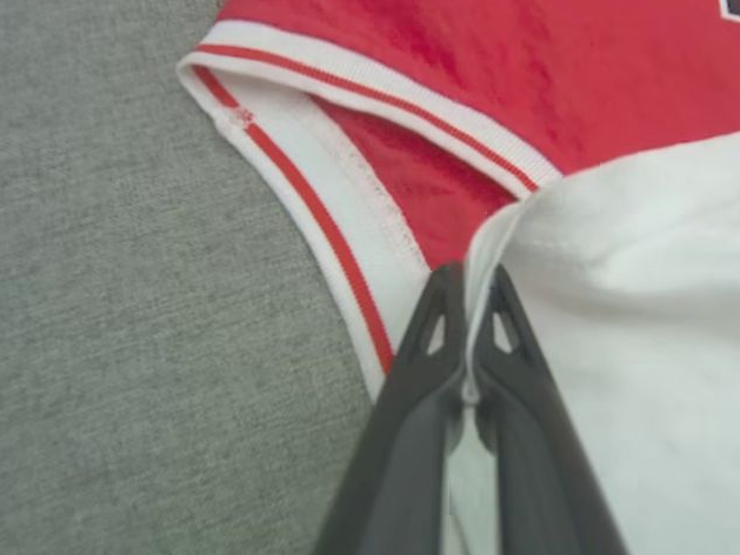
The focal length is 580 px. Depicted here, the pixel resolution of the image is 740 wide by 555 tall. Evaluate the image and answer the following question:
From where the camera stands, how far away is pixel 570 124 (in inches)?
5.72

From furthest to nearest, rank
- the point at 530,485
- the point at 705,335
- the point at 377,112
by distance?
the point at 377,112, the point at 705,335, the point at 530,485

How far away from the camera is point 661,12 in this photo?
0.520 ft

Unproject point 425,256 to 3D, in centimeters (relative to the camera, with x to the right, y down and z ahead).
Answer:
(1.3, -0.5, 13.4)

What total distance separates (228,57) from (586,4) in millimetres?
104

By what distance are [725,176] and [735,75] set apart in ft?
0.150

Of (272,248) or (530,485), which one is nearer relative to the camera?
(530,485)

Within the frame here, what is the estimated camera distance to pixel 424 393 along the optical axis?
0.076 meters

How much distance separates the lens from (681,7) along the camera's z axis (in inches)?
6.29

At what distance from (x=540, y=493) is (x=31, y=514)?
0.103 m

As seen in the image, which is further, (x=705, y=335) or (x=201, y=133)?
(x=201, y=133)

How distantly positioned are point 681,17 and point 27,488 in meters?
0.204

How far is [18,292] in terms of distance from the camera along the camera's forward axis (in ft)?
0.440

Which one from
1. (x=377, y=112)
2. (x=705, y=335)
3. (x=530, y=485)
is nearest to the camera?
(x=530, y=485)

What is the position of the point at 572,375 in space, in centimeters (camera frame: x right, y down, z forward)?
(4.3, 2.1, 11.9)

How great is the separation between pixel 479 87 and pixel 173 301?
0.092 m

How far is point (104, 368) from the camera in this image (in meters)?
0.128

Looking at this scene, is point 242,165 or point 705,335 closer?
point 705,335

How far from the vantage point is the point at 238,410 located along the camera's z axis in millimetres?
125

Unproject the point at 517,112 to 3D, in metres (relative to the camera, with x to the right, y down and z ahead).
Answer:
(0.039, -0.044, 0.147)

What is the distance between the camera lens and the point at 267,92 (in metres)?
0.148

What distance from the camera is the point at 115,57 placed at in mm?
155

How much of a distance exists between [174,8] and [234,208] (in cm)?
6.5
